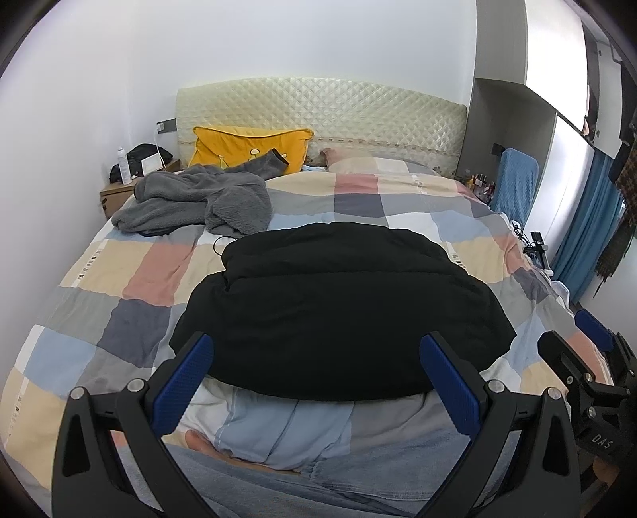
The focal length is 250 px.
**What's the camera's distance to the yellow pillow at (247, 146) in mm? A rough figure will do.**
Maybe 1094 mm.

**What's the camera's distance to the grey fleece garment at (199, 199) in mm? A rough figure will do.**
Maybe 729 mm.

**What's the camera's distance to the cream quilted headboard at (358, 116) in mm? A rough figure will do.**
Maybe 1140 mm.

